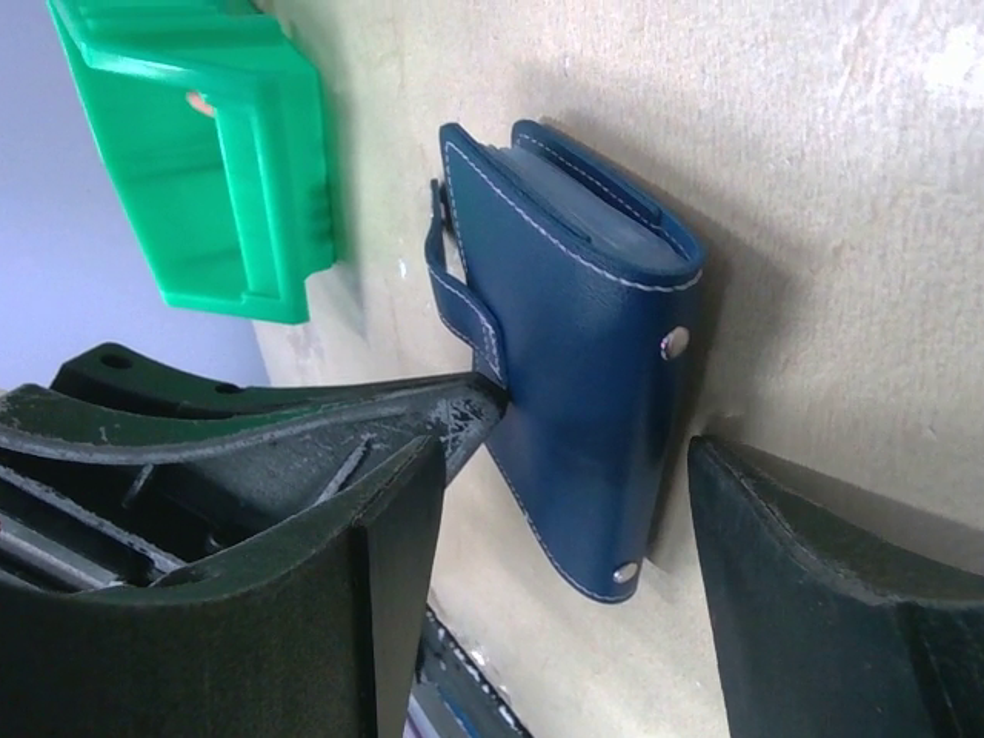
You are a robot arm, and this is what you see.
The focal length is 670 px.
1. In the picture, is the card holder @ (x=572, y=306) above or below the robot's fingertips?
Above
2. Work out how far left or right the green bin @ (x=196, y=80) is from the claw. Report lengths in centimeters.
13.6 cm left
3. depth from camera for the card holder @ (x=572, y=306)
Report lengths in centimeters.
12.9 cm
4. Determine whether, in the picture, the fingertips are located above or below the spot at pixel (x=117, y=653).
Above
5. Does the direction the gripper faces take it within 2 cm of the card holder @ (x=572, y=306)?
No
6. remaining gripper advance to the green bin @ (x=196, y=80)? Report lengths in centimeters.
15.4 cm
